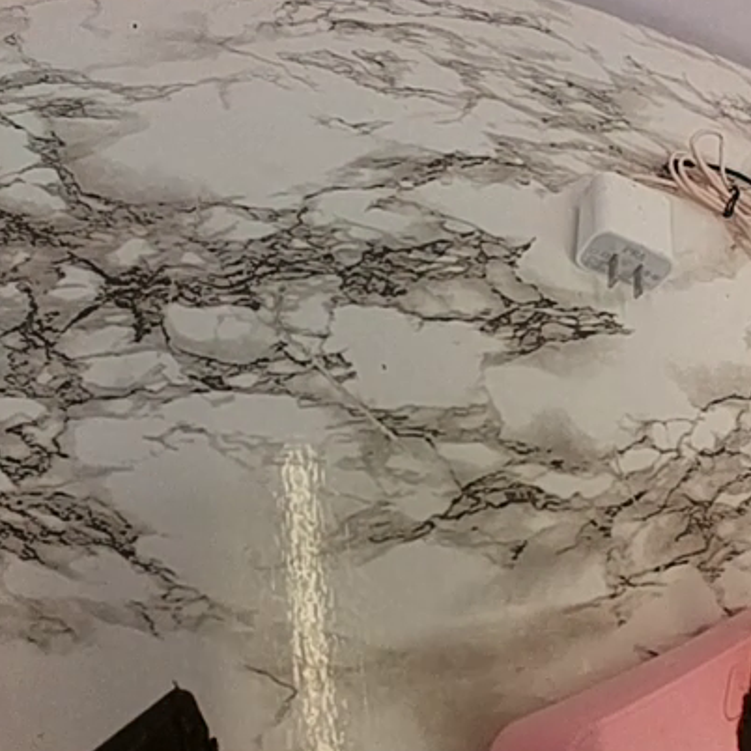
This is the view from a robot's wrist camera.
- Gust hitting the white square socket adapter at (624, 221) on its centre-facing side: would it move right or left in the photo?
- Right
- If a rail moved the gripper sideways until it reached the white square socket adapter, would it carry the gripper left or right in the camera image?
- Right
